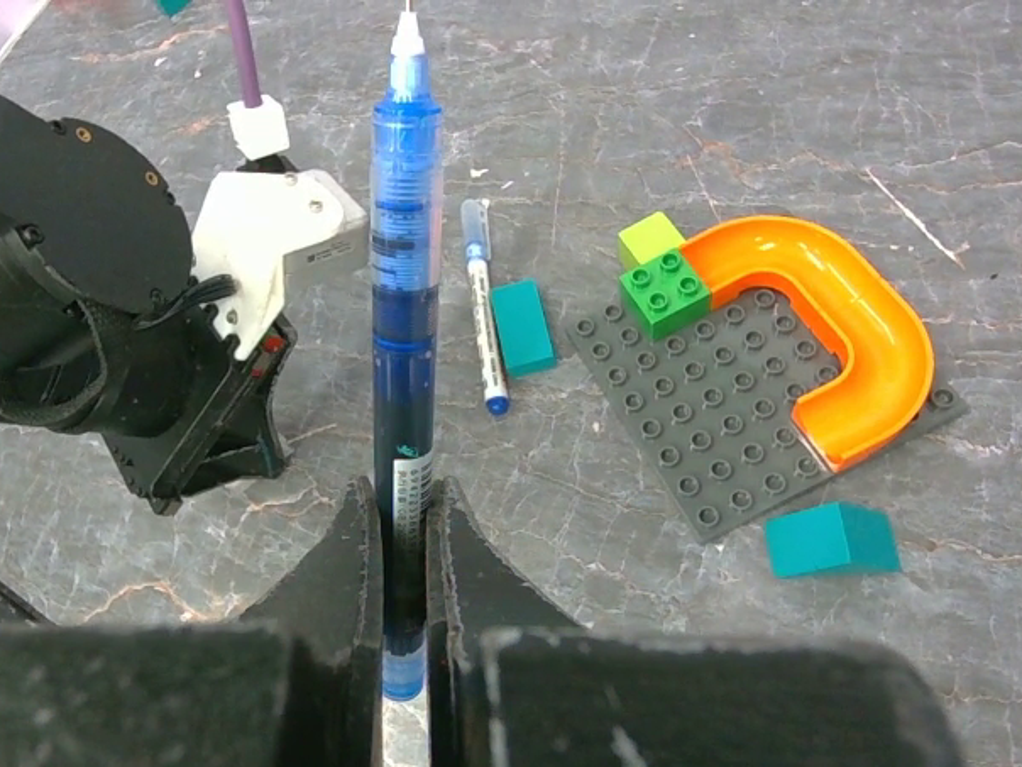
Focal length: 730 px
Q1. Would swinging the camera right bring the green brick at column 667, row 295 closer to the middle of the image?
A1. yes

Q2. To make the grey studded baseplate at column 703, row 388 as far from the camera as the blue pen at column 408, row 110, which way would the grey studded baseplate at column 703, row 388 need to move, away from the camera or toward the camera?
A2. toward the camera

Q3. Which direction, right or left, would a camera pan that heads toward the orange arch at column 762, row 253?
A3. right

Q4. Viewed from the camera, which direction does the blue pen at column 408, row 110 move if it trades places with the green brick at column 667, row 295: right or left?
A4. right

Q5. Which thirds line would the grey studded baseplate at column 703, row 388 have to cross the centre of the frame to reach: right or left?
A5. left

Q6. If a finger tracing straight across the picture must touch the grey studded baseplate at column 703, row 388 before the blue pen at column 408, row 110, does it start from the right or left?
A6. right

